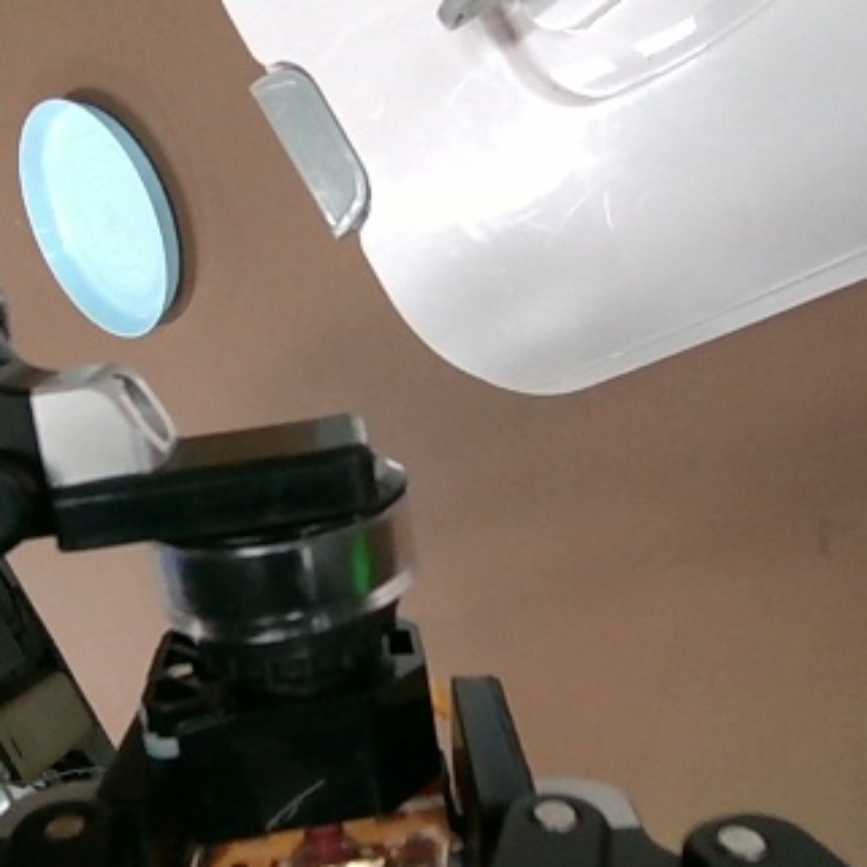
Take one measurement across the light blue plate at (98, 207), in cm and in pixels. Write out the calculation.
Real size ≈ 18.2 cm
Edges: (63, 101), (141, 335)
Size in the image = √((141 - 63)² + (335 - 101)²) = 247 px
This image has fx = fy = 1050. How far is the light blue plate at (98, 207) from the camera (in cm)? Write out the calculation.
Depth = focal length · real size / size in the image = 1050 · 18.2 / 247 = 77.4 cm
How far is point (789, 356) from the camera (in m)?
0.458
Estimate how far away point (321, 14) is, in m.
0.355
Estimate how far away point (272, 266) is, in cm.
68.8
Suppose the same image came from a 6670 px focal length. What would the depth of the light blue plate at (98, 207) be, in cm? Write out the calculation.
Depth = focal length · real size / size in the image = 6670 · 18.2 / 247 = 491.5 cm
